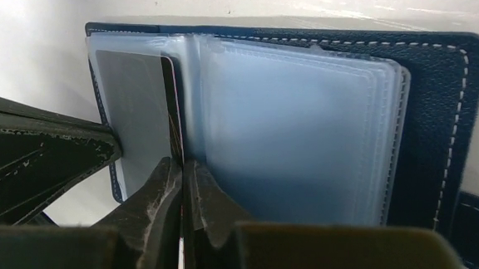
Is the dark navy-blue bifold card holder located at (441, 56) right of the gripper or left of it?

Confirmed: right.

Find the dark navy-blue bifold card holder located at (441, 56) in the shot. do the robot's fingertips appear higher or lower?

In the shot, the robot's fingertips appear lower than the dark navy-blue bifold card holder located at (441, 56).

